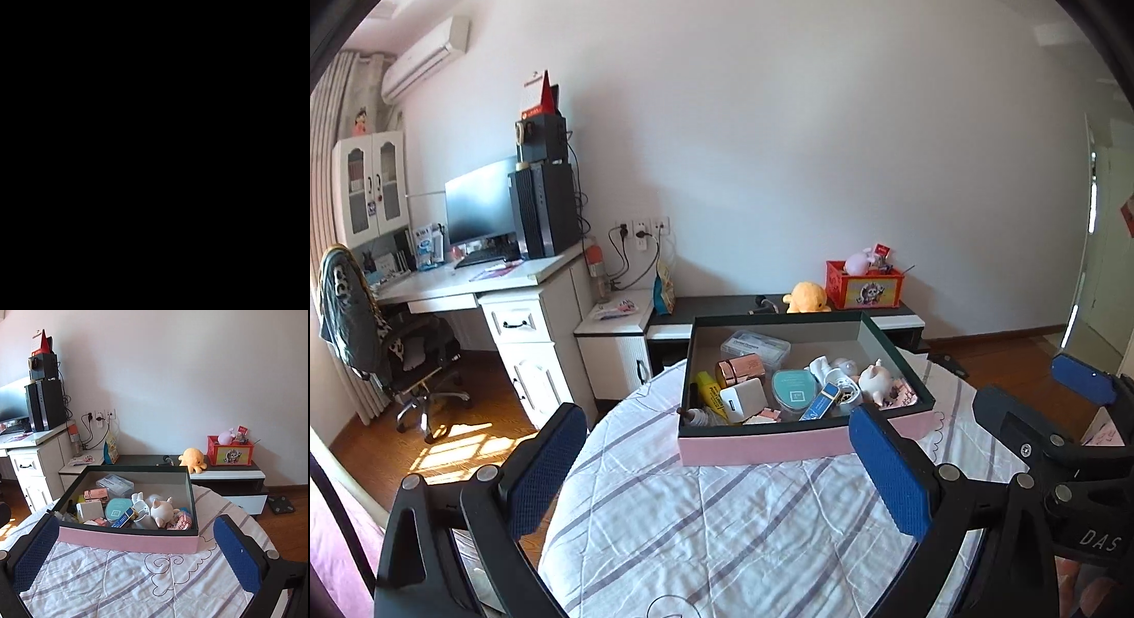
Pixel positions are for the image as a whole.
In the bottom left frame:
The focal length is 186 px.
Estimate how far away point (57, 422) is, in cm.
132.2
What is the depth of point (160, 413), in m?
1.381
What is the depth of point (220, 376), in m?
1.181
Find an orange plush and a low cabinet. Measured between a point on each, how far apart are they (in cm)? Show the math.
Orange plush: at (193, 458), depth ≈ 118.0 cm
Low cabinet: at (228, 473), depth ≈ 114.2 cm
Difference across the image ≈ 27.0 cm
Depth difference = 118.0 − 114.2 = 3.8 cm
Distance = √(difference across the image² + depth difference²) = √(27.0² + 3.8²) = 27.3 cm
